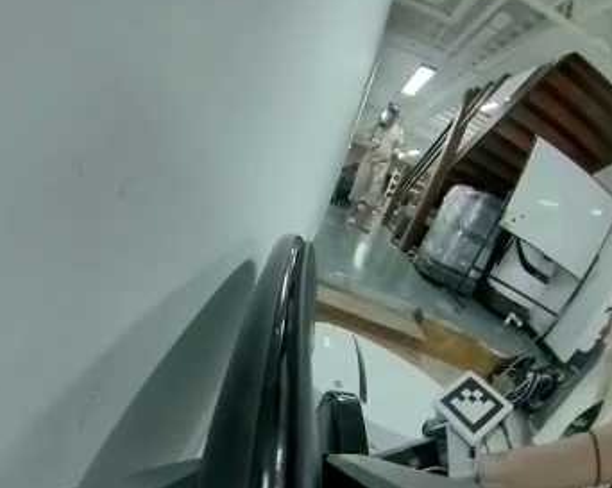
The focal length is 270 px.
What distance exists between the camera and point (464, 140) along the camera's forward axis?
3.365 m

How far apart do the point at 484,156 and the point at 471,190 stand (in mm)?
752

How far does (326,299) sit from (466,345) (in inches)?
48.21

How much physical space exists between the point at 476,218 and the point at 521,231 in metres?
0.525

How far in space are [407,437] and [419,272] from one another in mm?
2695

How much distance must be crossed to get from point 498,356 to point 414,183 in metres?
3.257

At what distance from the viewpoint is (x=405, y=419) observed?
64.2cm

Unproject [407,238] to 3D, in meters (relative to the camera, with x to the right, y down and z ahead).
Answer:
(1.402, -0.111, 3.782)

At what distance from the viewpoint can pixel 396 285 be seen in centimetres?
237.6

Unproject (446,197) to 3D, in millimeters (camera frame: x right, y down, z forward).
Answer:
(1640, -603, 3152)

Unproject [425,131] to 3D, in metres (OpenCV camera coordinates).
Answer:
(1.996, -1.975, 4.568)

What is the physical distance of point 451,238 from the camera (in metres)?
2.845

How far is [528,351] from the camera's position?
7.022ft

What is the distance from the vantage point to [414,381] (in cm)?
84.5

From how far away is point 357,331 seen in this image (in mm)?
1794

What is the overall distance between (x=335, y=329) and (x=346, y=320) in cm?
92.8

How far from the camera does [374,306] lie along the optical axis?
1987mm

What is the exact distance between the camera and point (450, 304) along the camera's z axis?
242.0cm
